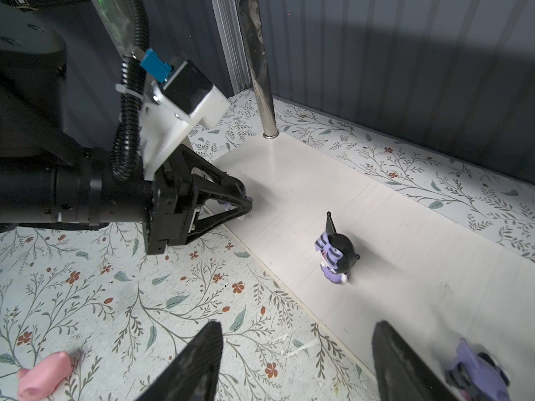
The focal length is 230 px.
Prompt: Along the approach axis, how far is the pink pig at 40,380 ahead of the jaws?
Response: Still 8.0 centimeters.

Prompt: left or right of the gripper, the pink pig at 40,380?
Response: Left, judging by the image.

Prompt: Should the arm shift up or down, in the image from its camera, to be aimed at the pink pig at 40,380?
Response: Move the hand down.

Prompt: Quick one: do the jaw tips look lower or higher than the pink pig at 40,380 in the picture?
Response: In the picture, the jaw tips appear higher than the pink pig at 40,380.

